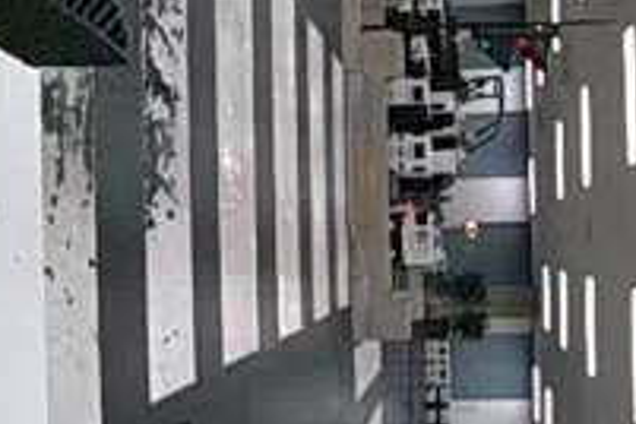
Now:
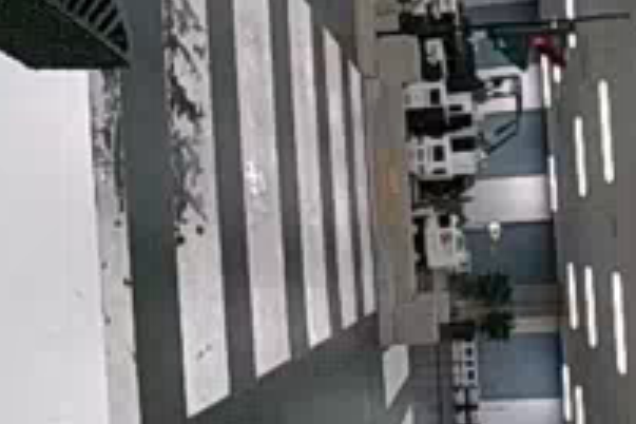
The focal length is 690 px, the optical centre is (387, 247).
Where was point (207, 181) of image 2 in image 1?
[180, 166]
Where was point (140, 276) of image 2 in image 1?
[106, 258]
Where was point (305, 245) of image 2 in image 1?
[279, 235]
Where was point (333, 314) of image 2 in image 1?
[305, 307]
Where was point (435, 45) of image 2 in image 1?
[419, 43]
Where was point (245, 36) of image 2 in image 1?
[226, 22]
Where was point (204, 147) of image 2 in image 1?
[178, 131]
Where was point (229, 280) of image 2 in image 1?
[199, 267]
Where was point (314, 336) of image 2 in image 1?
[285, 328]
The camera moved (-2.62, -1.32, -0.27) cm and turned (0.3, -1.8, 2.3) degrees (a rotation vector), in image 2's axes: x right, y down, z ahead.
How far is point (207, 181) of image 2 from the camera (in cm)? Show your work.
Match in image 1: (180, 166)
Lens distortion: small
With the camera's turn undone = (180, 166) rotated by (-0.3, 1.8, -2.3) degrees = (201, 178)
Shift in x = 201 − 207 = -6 px, too small to triangulate
Estimated depth ≈ 275.0 cm
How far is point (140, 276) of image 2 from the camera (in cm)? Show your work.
Match in image 1: (106, 258)
Lens distortion: small
With the camera's turn undone = (106, 258) rotated by (-0.3, 1.8, -2.3) degrees = (132, 272)
Shift in x = 132 − 140 = -8 px, too small to triangulate
Estimated depth ≈ 218.5 cm
